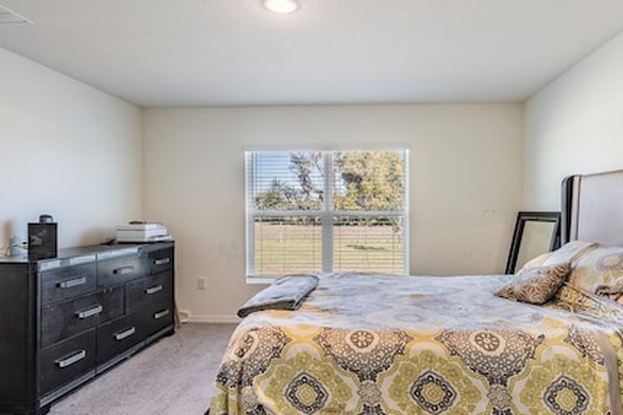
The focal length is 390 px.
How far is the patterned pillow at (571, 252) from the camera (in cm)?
226.7
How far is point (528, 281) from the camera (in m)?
2.090
